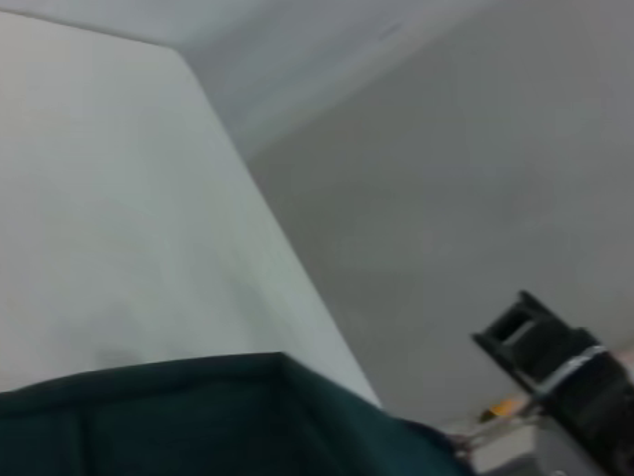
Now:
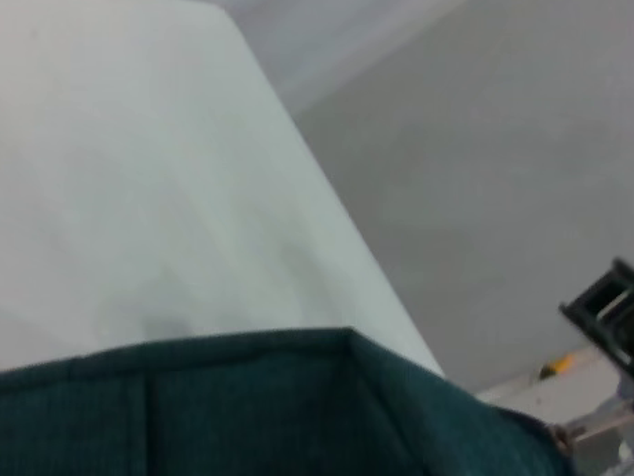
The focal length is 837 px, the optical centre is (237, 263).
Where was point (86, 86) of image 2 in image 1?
[42, 121]
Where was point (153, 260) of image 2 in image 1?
[103, 291]
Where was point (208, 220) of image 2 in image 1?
[159, 254]
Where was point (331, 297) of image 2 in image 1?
[277, 333]
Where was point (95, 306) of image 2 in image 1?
[45, 335]
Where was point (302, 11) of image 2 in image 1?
[255, 58]
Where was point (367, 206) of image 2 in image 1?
[316, 248]
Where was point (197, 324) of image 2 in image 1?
[145, 356]
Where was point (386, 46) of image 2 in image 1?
[336, 94]
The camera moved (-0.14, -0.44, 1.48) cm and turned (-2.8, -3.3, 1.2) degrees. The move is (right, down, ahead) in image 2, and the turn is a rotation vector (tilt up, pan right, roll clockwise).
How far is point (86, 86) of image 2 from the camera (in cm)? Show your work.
Same point in image 1: (42, 121)
Lens distortion: small
Without the rotation = (42, 121) rotated by (2.8, 3.3, -1.2) degrees = (87, 84)
Disparity in y = 84 - 86 = -2 px, too small to triangulate
Depth by eye ≈ 51.1 cm
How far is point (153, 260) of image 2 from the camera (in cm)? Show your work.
Same point in image 1: (103, 291)
Lens distortion: small
Without the rotation = (103, 291) rotated by (2.8, 3.3, -1.2) degrees = (152, 252)
Disparity in y = 252 - 260 = -8 px, too small to triangulate
Depth by eye ≈ 48.1 cm
